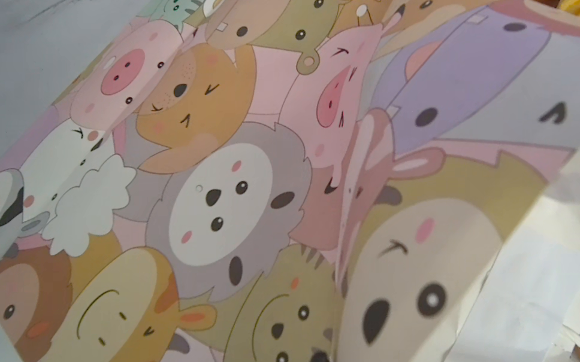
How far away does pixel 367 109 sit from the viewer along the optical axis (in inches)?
5.32

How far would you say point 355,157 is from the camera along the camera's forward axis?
5.15 inches

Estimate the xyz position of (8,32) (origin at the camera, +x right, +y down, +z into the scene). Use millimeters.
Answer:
(-256, -130, 397)

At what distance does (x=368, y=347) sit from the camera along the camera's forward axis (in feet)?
0.272

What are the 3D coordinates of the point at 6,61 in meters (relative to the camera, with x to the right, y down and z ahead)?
(-0.249, -0.101, 0.388)

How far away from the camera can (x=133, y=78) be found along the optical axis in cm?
33.7

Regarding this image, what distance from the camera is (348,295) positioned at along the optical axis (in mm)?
95

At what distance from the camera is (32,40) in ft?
1.280

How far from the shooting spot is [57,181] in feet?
1.055

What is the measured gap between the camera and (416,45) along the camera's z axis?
5.43 inches

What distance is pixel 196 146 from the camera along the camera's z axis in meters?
0.280

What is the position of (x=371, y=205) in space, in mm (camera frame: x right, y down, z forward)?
(22, 6, 105)
